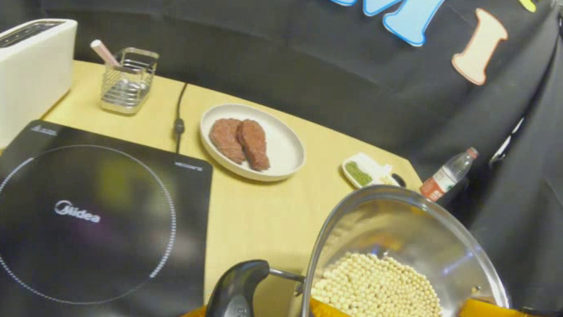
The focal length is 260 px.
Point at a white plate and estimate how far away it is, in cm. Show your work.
Location: (284, 141)
Edge pixels: (201, 118), (300, 167)
Apparent size = sqrt((300 - 201)^2 + (167 - 118)^2) = 110 px
Real size: about 21.9 cm
Distance = focal length * real size / apparent size = 260 * 21.9 / 110 = 51.8 cm
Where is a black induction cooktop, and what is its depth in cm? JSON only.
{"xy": [76, 258], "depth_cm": 18.7}
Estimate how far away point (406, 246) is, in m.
0.244
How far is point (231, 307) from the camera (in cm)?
8.9
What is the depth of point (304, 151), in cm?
51.4
